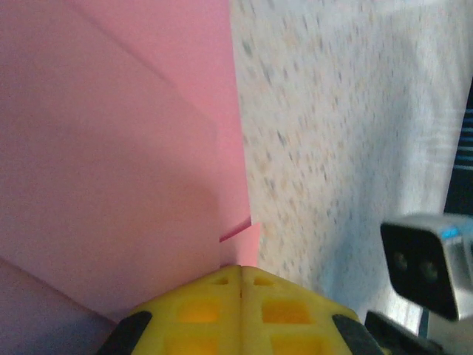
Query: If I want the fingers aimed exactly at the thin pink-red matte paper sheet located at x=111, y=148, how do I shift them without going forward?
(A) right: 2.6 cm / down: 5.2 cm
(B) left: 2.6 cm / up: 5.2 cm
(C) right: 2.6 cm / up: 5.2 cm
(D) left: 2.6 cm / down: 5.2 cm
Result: B
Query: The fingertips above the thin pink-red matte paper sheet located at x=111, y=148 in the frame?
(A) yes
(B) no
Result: B
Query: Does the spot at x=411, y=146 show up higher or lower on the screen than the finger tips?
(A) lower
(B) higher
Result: B
